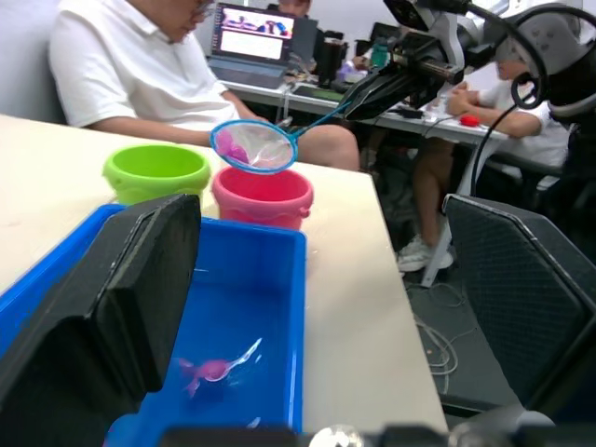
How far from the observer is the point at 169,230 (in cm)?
7.4

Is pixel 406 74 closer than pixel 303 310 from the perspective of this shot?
No

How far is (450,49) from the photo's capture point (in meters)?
0.332

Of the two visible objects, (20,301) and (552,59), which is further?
(552,59)

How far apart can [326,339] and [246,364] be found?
87 mm

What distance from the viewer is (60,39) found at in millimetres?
776

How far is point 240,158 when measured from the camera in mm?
411

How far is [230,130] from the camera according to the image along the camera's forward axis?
401mm

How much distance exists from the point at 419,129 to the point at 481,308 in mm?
1248

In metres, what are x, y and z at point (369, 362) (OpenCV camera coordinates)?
(0.066, 0.127, 0.326)

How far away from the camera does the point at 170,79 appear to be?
0.945 m

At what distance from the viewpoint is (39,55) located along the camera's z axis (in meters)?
0.824

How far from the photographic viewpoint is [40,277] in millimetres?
260

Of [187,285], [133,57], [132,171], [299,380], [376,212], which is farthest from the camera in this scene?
[133,57]

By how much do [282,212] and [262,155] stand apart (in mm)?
80

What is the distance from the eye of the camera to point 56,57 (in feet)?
2.556

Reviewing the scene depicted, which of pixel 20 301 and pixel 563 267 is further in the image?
pixel 20 301

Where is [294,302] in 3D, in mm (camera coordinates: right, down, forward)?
(-1, 57, 261)

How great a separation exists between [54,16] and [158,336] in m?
1.084

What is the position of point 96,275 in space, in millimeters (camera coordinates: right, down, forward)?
(-32, 9, 59)

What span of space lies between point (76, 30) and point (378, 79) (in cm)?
74.8

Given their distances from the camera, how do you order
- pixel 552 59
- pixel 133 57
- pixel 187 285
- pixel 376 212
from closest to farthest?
pixel 187 285
pixel 552 59
pixel 376 212
pixel 133 57

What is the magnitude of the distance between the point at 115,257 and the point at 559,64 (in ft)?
1.358
